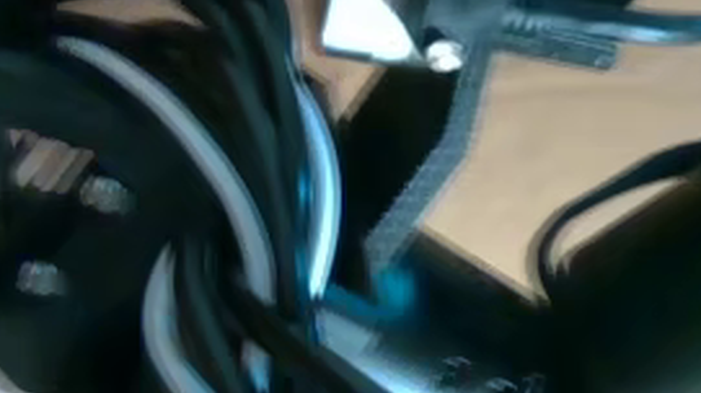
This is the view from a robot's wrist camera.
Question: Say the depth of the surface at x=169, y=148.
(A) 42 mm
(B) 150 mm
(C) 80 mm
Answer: B

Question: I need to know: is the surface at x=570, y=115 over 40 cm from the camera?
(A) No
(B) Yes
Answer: B

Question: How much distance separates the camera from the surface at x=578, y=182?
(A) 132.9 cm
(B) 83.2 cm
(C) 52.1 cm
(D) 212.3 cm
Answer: B

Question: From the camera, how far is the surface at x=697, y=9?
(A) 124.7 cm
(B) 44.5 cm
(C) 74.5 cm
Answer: C

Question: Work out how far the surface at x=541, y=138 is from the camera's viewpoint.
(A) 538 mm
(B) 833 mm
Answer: B

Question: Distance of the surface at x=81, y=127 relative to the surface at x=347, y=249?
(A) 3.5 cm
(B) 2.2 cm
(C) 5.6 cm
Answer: C

